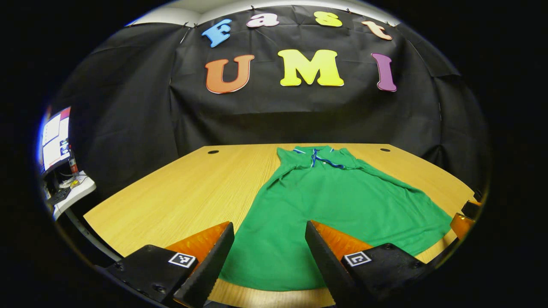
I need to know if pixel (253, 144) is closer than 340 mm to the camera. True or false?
False
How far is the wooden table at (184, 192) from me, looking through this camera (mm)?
278
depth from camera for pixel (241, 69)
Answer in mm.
585
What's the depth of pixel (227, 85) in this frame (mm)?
620
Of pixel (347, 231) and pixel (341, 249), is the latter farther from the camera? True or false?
False
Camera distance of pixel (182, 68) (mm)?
540
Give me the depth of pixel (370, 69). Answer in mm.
457
